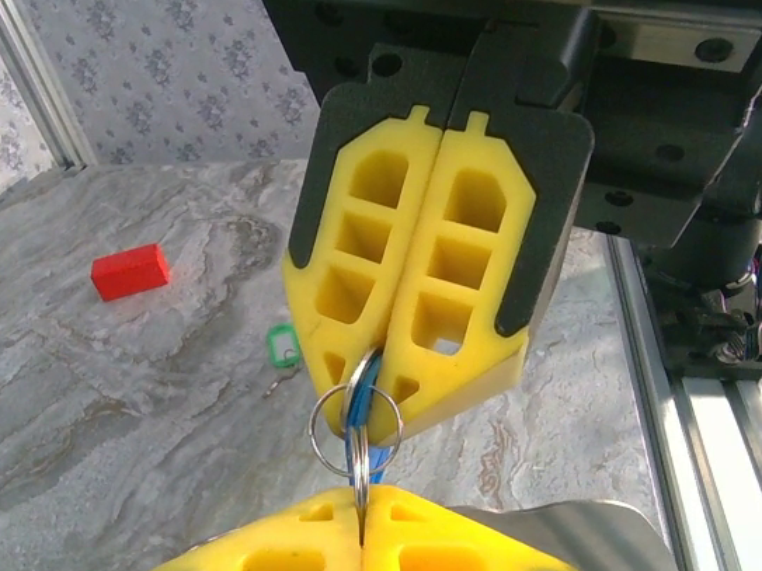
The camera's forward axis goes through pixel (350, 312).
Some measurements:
Q1. Locate the green key relative to the gripper fingertips. Express the answer as x, y, z in millimeters on the camera axes x right, y down, z forward.
A1. (-52, -10, 321)

